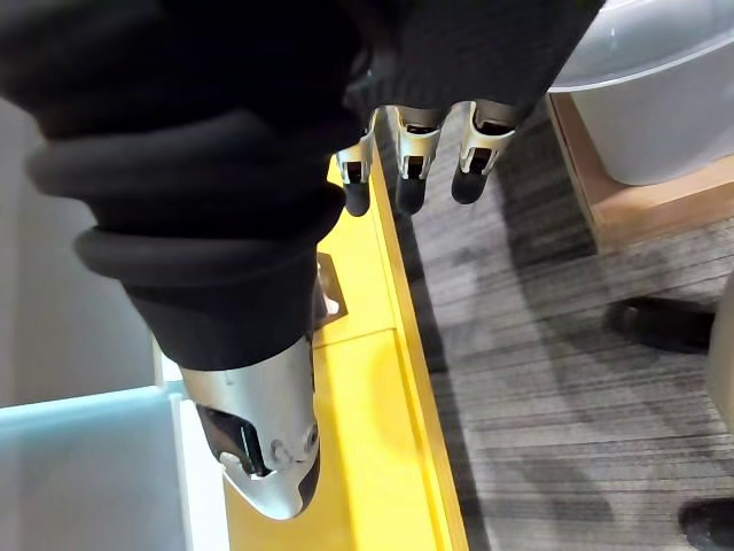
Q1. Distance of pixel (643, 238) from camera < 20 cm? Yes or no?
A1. No

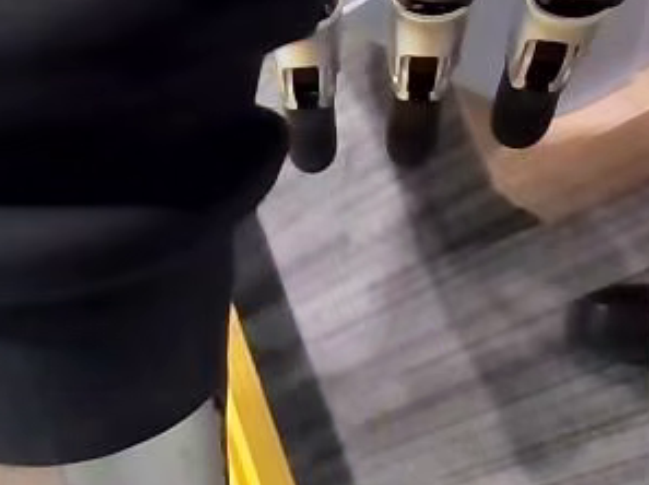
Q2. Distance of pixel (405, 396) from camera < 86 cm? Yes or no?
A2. Yes

